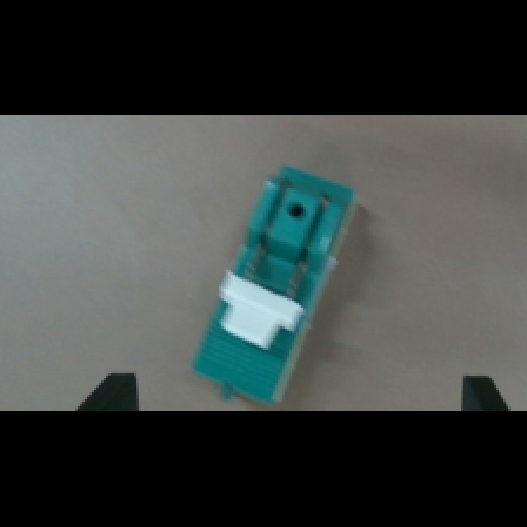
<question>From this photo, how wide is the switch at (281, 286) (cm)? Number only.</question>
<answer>4.8</answer>
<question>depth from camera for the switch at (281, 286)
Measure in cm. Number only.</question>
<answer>27.7</answer>
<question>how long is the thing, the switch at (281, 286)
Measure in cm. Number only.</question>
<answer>12.0</answer>
